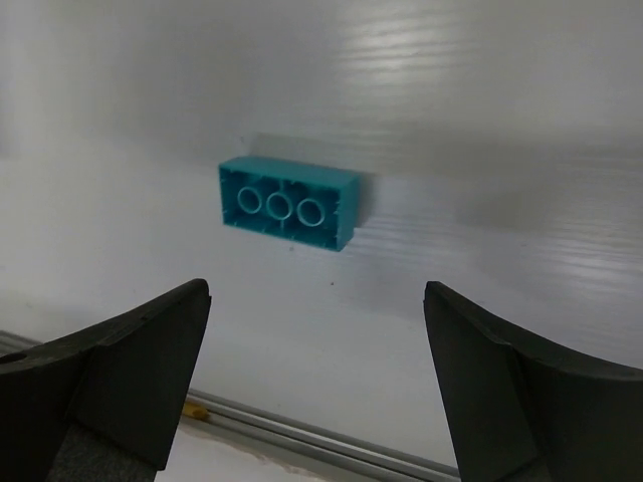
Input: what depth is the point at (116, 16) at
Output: 19.8cm.
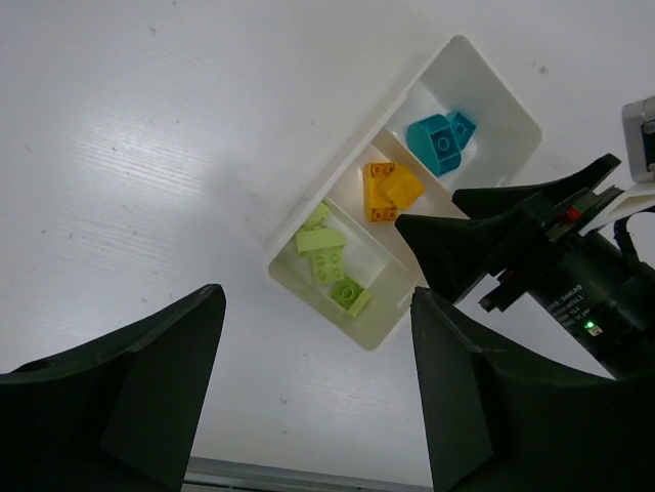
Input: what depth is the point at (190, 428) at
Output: 11.8cm.
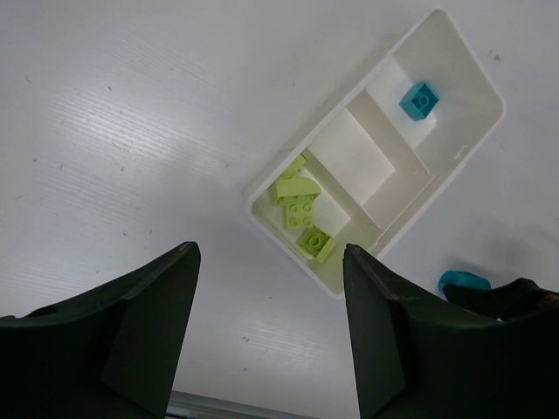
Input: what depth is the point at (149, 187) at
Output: 36.3cm.
